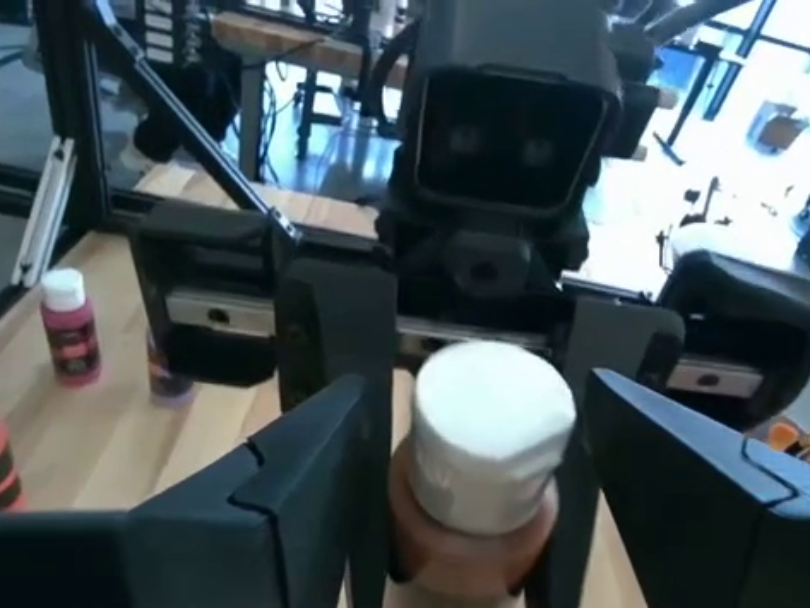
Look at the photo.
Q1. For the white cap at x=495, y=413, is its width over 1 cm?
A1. Yes

